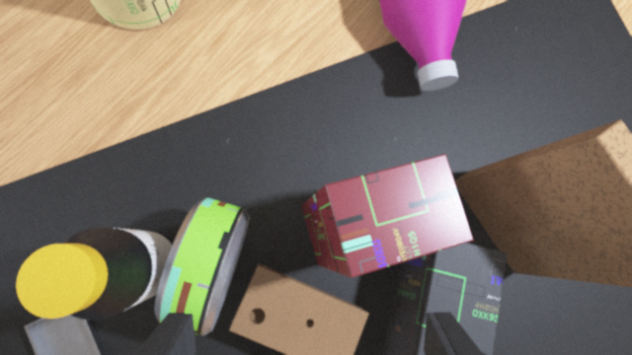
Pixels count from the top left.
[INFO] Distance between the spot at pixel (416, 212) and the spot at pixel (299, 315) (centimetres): 12.1
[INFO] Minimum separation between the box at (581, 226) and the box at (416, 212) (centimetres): 6.4
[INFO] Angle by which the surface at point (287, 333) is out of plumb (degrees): 90
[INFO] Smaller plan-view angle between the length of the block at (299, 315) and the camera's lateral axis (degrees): 23
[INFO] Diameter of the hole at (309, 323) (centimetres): 0.6
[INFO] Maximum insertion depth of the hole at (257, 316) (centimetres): 1.0
